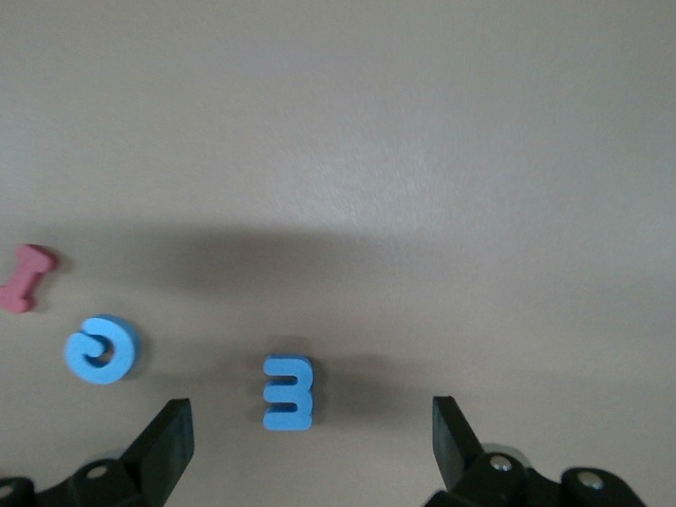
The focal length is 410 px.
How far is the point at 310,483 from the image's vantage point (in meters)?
0.210

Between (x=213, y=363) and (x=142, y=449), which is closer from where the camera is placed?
(x=142, y=449)

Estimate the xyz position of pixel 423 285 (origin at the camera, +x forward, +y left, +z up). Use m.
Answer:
(0.206, -0.042, -0.015)

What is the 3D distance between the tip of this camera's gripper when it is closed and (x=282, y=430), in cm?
5.6

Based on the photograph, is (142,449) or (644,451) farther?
(644,451)

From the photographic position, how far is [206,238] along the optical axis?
198 millimetres

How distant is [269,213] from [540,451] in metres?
0.189

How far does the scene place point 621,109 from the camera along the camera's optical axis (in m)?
0.205

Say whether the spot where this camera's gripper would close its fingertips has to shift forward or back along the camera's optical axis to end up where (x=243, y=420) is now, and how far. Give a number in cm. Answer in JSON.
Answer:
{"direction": "forward", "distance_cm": 4.2}

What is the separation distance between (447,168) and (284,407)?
144mm

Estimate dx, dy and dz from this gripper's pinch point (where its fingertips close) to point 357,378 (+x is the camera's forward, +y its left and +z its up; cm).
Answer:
(4.4, -2.0, -0.3)

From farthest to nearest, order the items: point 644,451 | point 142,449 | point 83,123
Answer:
point 644,451, point 83,123, point 142,449

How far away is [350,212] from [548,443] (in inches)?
6.36

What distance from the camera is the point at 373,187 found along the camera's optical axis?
20.1 centimetres

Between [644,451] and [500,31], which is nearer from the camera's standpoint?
[500,31]

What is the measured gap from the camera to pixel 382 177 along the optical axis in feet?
0.659

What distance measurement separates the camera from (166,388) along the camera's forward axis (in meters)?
0.203

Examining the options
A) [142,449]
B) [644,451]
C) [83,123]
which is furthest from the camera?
[644,451]

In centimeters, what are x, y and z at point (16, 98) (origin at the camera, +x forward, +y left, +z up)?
(18.9, 15.1, 7.3)

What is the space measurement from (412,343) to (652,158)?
155mm

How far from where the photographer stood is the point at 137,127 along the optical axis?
19.3cm

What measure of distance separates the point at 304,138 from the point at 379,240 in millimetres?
61

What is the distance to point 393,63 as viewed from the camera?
0.197 metres

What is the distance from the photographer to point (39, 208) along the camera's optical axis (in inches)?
7.61

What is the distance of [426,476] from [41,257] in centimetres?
21.8

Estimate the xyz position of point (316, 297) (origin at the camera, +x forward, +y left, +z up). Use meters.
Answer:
(0.203, 0.012, -0.021)

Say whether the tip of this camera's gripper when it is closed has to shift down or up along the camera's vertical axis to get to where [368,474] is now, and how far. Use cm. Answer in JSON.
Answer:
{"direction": "down", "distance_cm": 5.5}
